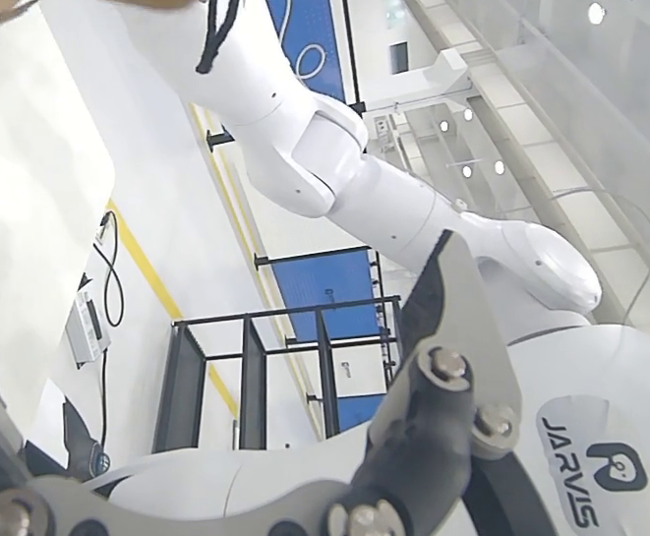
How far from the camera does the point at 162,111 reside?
8.439ft

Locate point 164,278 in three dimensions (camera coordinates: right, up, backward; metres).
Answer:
(-0.783, -0.064, -2.275)

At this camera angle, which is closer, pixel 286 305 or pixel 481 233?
pixel 481 233

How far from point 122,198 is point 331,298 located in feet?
8.44

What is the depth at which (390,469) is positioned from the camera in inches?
2.85

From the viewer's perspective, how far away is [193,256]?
271.0cm

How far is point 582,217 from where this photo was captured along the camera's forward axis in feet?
16.38

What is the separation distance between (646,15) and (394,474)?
505.7 cm

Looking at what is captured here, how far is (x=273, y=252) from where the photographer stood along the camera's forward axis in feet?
13.63

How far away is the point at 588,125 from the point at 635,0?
3.838 ft

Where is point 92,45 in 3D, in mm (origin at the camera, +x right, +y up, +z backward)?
(-1003, 989, -1836)

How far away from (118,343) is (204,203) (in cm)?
147.3

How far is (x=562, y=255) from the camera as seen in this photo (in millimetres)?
559

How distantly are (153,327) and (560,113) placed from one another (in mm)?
4760

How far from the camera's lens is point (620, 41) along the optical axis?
4338 millimetres

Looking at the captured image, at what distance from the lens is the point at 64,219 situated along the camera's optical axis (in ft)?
1.71

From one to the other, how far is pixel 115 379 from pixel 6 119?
58.61 inches

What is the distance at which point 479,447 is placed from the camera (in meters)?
0.09

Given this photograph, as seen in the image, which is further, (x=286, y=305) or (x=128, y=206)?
(x=286, y=305)

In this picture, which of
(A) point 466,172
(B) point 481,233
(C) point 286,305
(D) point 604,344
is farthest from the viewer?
(A) point 466,172

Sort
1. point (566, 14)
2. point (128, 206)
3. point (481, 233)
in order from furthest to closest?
point (566, 14) > point (128, 206) > point (481, 233)

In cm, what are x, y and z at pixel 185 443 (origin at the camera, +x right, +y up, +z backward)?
(-60.3, -77.5, -207.4)

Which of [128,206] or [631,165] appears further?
[631,165]
